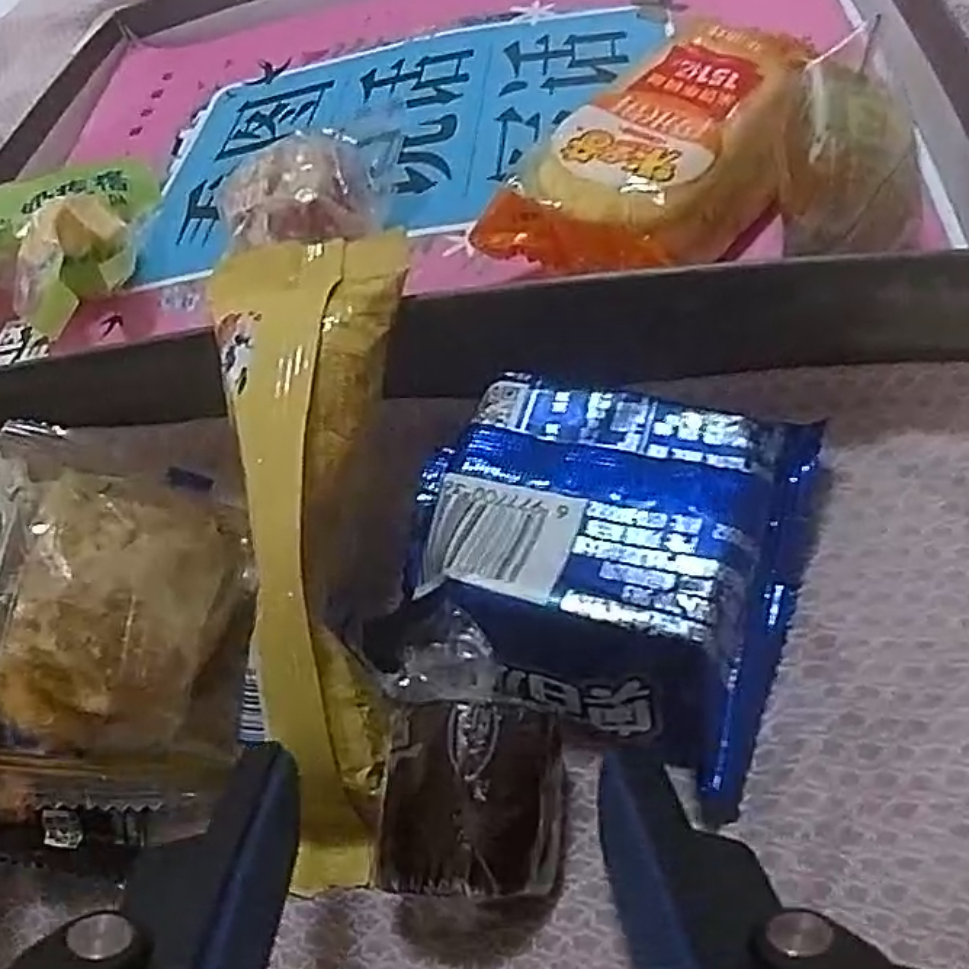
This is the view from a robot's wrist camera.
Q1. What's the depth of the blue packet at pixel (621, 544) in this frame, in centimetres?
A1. 13.3 cm

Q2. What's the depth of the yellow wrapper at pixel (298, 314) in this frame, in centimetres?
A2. 14.9 cm

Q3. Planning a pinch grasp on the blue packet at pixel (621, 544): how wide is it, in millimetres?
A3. 61 mm

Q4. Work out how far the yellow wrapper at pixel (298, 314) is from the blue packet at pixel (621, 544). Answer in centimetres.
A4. 6.7 cm

